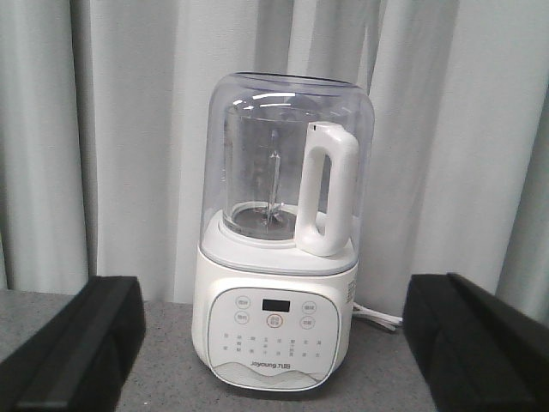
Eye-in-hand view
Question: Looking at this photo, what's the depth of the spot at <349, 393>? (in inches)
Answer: 20.9 in

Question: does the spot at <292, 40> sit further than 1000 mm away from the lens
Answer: no

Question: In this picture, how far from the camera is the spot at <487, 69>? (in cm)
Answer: 59.2 cm

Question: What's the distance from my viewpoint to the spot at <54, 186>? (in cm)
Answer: 62.7 cm

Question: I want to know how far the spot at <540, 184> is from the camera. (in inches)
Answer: 25.3 in

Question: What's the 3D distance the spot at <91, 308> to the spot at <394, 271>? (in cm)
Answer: 63.9 cm

